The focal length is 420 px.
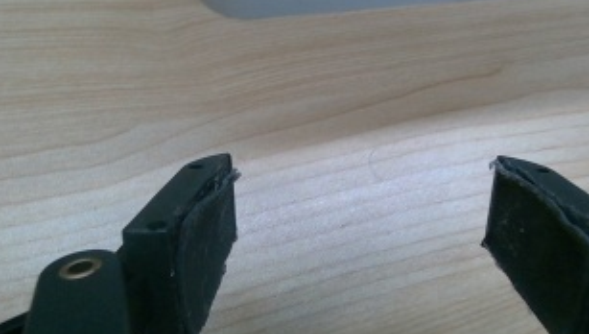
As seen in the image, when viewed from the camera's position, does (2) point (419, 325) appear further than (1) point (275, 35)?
No

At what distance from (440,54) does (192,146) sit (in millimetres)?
116

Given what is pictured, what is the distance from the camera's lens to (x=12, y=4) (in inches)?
7.18

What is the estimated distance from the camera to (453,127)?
0.164 meters

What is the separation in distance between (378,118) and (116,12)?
0.401 ft

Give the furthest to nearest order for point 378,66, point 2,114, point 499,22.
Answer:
point 499,22
point 378,66
point 2,114

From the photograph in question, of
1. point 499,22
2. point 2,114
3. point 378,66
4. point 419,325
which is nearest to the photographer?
point 419,325

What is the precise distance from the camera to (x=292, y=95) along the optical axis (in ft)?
0.548

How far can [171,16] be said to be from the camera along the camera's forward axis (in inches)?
7.29

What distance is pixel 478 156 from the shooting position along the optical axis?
157 mm

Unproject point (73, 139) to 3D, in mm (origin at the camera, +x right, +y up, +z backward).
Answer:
(-77, 10, -151)

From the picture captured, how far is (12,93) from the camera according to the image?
0.522 feet

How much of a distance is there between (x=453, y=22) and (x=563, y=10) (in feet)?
0.216

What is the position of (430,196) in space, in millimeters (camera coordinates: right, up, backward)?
(49, -11, -147)

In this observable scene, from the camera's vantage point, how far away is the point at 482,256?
137mm

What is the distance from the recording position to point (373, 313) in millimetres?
126

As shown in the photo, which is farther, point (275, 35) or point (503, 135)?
point (275, 35)

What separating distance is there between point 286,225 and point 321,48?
84 millimetres

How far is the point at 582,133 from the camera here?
0.166 m

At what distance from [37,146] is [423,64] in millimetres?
153

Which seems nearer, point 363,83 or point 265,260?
point 265,260

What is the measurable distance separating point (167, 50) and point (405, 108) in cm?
10.1

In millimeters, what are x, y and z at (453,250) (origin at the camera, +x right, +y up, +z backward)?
(54, -28, -137)
